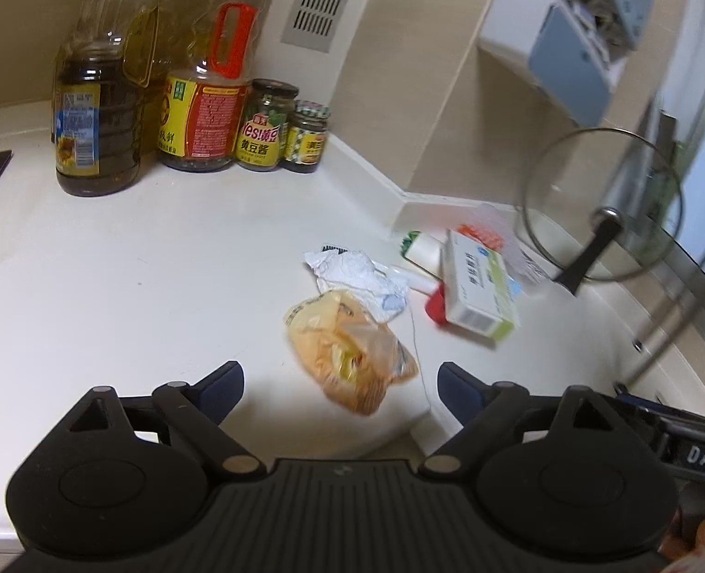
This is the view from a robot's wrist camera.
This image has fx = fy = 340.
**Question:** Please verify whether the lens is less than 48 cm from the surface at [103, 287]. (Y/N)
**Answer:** Y

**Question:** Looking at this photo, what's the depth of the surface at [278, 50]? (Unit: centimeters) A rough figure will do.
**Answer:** 40 cm

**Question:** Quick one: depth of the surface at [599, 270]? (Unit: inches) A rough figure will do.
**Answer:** 23 in

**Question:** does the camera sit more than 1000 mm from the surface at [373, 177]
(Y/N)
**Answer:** N

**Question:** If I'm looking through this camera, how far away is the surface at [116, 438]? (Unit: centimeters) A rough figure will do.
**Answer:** 6 cm

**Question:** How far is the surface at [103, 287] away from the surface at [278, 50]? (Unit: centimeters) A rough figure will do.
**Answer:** 40 cm

